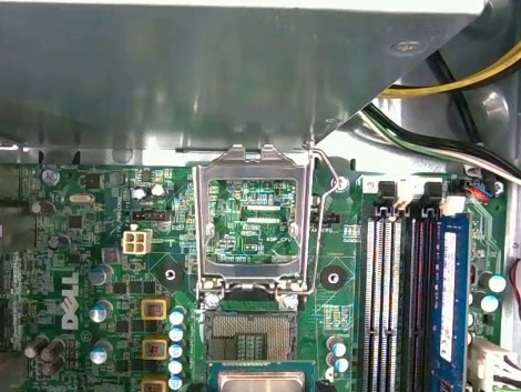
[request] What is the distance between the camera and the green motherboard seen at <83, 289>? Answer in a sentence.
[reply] Relative to the camera, the green motherboard seen at <83, 289> sits at a depth of 19.4 centimeters.
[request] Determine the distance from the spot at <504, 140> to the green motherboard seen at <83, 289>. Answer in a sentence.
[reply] A string stretched from the spot at <504, 140> to the green motherboard seen at <83, 289> would measure 21.3 centimeters.
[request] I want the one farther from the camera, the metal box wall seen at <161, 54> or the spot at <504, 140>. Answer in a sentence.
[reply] Of the metal box wall seen at <161, 54> and the spot at <504, 140>, the one farther from the camera is the spot at <504, 140>.
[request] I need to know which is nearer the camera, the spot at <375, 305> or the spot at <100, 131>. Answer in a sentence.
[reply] For the spot at <375, 305> versus the spot at <100, 131>, closer to the camera is the spot at <100, 131>.
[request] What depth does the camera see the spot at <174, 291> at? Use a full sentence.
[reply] The distance between the camera and the spot at <174, 291> comes out to 19.7 centimeters.
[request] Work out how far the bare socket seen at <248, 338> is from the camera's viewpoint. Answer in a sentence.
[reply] By my estimate, the bare socket seen at <248, 338> is 19.4 centimeters from the camera.
